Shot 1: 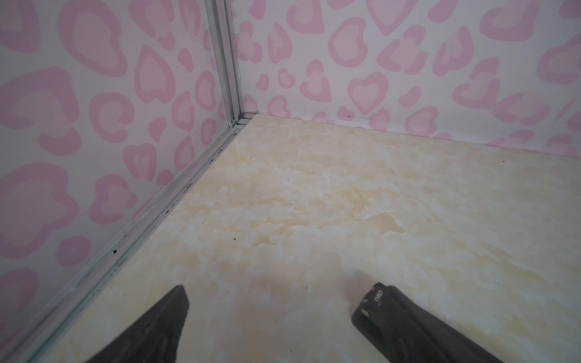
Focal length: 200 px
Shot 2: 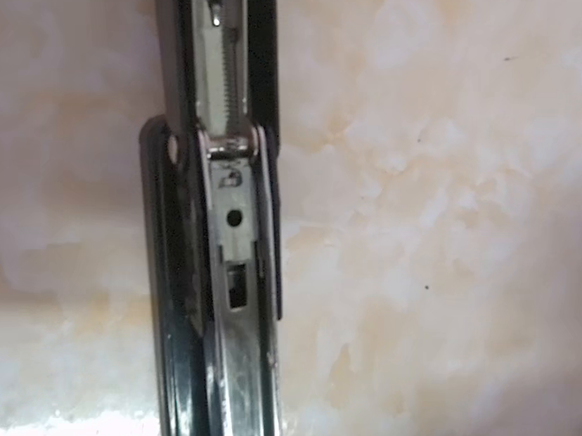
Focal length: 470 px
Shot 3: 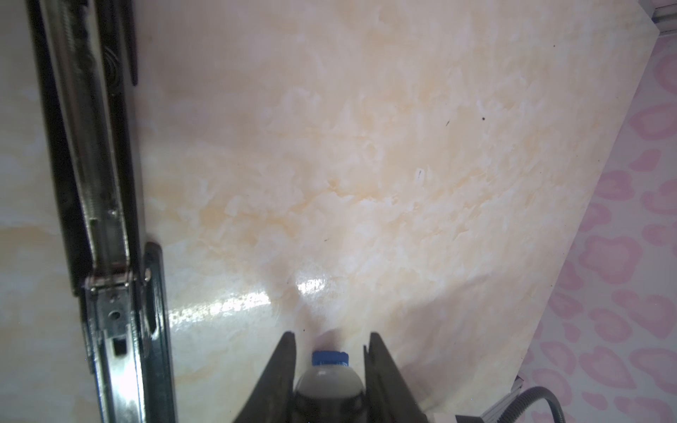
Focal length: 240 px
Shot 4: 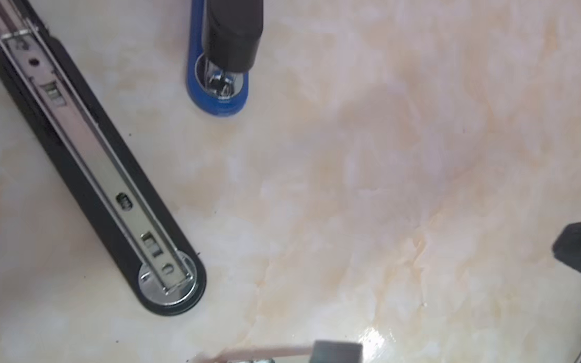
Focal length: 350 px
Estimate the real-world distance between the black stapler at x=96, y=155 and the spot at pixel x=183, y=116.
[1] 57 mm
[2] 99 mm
[1]
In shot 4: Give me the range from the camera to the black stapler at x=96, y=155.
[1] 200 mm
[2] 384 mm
[1]
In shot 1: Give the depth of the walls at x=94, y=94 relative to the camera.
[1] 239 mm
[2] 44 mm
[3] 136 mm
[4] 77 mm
[1]
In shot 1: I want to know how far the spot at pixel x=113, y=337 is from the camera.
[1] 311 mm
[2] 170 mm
[2]
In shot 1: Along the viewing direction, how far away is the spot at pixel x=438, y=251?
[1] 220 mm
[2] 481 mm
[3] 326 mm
[1]
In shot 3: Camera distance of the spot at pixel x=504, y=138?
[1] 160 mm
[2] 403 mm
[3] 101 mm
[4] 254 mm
[4]
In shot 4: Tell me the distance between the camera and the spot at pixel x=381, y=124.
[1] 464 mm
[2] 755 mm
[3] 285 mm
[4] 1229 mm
[3]
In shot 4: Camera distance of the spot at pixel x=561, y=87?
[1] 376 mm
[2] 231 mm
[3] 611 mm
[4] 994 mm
[1]
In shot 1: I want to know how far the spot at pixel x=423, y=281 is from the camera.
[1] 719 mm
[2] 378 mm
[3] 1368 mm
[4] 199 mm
[4]
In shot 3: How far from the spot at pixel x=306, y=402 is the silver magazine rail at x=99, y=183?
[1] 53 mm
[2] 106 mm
[2]
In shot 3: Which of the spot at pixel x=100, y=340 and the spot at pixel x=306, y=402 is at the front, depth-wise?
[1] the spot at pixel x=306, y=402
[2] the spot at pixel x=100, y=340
[1]
